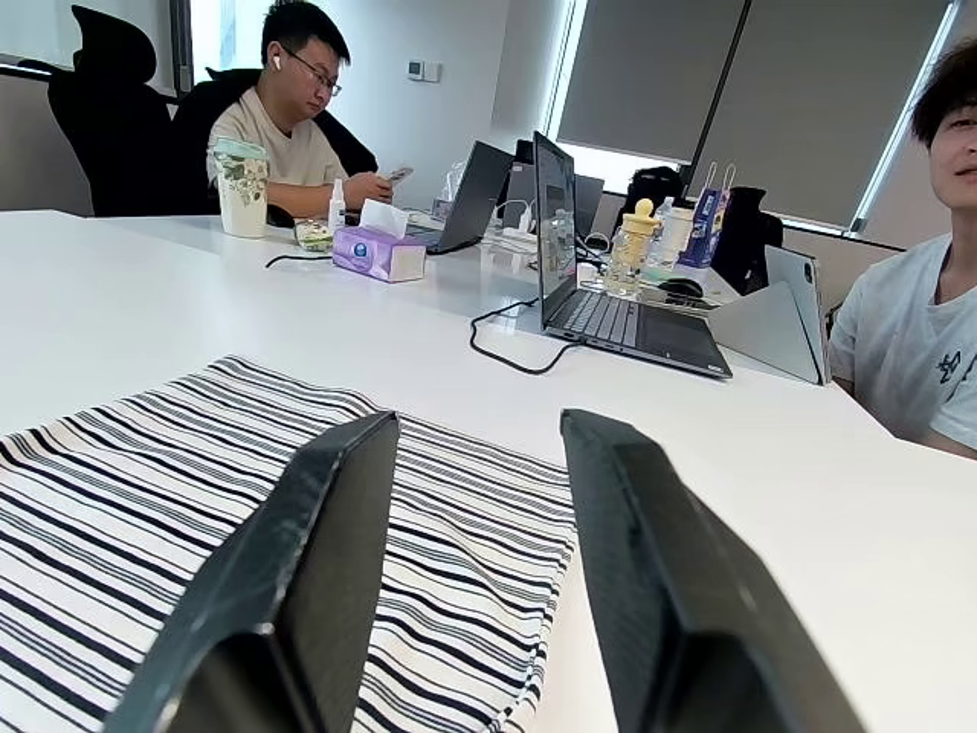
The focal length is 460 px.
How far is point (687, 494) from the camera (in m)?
0.066
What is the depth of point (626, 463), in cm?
7.1
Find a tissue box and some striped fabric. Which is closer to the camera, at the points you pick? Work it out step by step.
Tissue box: at (371, 252), depth: about 75.1 cm
Striped fabric: at (119, 495), depth: about 24.1 cm
Depths: 24.1 < 75.1
Closer: striped fabric
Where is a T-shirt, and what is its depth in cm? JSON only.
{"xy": [904, 347], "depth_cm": 76.1}
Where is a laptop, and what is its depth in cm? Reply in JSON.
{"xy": [596, 319], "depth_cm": 73.2}
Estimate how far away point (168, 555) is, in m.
0.216
